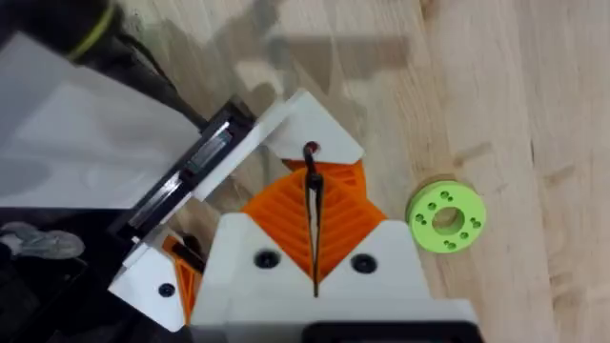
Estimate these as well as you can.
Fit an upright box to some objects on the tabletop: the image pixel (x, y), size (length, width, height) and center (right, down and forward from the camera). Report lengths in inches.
1. green round disc: [444, 216]; [3.4, 3.2, 0.9]; [6.3, 2.0, 15.7] in

